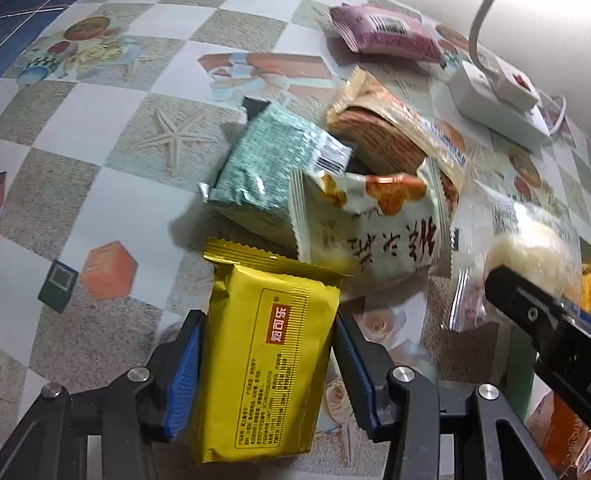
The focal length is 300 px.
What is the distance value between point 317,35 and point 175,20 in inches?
4.86

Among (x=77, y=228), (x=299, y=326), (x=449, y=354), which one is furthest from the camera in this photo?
(x=449, y=354)

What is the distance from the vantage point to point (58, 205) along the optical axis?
0.430 feet

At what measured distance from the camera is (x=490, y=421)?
0.181 feet

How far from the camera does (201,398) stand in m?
0.090

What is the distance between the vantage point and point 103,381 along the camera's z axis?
4.39 inches

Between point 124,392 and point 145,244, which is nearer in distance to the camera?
point 124,392

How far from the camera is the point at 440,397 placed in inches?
2.80

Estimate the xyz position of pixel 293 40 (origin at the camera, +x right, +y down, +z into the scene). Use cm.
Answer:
(0.2, -16.1, 20.6)

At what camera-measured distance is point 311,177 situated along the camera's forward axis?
124 millimetres

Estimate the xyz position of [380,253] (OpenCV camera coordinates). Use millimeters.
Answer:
(39, 6, 134)

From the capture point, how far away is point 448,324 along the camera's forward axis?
156 millimetres

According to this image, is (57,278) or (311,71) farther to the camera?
(311,71)

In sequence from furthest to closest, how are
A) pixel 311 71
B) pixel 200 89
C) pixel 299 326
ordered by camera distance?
1. pixel 311 71
2. pixel 200 89
3. pixel 299 326

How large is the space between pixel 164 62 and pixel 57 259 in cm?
15.3

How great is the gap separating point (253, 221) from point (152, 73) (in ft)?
0.452

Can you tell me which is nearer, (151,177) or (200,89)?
(151,177)

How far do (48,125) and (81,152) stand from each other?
0.149 ft

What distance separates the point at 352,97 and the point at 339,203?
2.99 inches

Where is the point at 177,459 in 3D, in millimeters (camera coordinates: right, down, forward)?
(-53, 106, 108)

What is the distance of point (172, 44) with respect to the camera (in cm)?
18.2

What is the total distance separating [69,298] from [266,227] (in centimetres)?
10.7

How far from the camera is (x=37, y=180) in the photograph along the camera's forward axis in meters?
0.131
